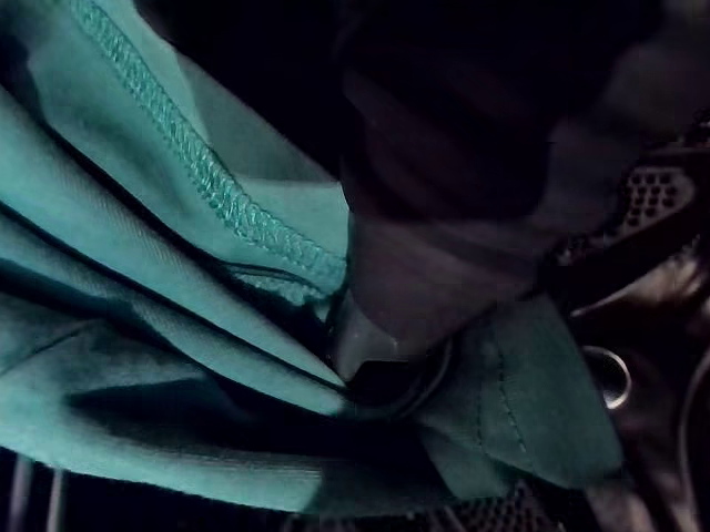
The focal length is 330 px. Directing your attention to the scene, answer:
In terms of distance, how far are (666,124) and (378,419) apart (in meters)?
0.076

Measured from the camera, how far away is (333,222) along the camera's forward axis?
0.079 meters

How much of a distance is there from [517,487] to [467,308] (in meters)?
0.047

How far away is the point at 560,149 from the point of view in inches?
1.77

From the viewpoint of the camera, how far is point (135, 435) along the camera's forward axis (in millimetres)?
67

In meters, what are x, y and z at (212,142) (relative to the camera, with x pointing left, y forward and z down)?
(0.035, 0.078, -0.031)

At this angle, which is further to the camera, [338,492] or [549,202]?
[338,492]

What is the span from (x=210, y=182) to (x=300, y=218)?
22 millimetres

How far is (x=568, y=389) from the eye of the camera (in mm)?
68

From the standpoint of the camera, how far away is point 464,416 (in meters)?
0.077

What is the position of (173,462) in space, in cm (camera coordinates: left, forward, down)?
(3.7, 6.6, 3.6)

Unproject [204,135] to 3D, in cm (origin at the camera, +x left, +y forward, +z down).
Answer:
(3.7, 7.7, -3.2)

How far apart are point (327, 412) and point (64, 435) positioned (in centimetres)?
5.2

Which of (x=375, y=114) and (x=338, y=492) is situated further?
(x=338, y=492)

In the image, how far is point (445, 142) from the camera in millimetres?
49

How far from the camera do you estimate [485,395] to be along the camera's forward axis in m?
0.075

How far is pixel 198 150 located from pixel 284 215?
0.94 inches

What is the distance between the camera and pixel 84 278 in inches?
2.80

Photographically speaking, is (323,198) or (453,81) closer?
(453,81)

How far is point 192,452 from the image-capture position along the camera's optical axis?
0.221 feet
